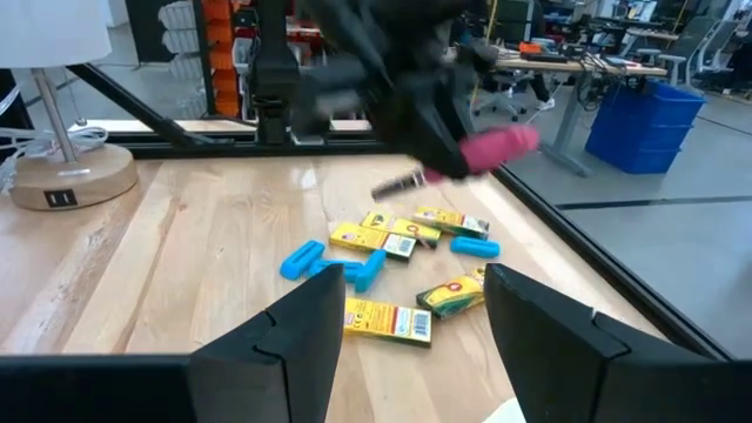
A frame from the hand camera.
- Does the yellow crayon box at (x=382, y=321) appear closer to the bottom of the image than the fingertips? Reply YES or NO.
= YES
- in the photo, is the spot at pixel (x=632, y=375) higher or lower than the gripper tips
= lower
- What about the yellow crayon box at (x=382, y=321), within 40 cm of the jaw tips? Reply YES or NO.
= YES
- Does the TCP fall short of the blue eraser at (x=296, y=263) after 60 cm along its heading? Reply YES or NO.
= NO
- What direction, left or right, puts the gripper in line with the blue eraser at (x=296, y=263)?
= left
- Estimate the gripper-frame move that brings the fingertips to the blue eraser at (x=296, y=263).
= 9.6 cm left, 13.3 cm down, 25.9 cm forward
